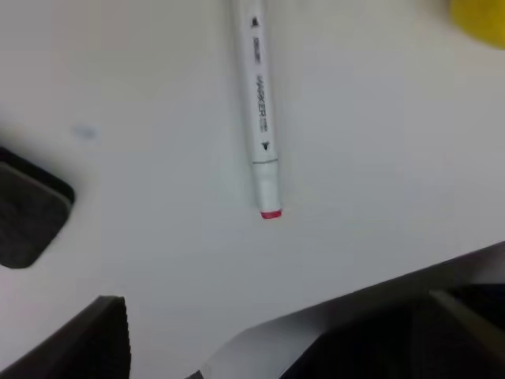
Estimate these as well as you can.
Work out how much the end effector should move sideways and vertically to point at the marker at (260,118). Answer in mm. Answer: Left 0 millimetres; up 9 millimetres.
How far ahead of the fingertips is the marker at (260,118), measured along the gripper's pointing direction (mm)? Answer: 159 millimetres.
What forward distance along the approach axis separates the fingertips from the eraser at (28,217) (mm)? Answer: 125 millimetres.
Tell me the sideways offset of the eraser at (28,217) relative to the end effector. Answer in mm. Answer: Left 122 millimetres.
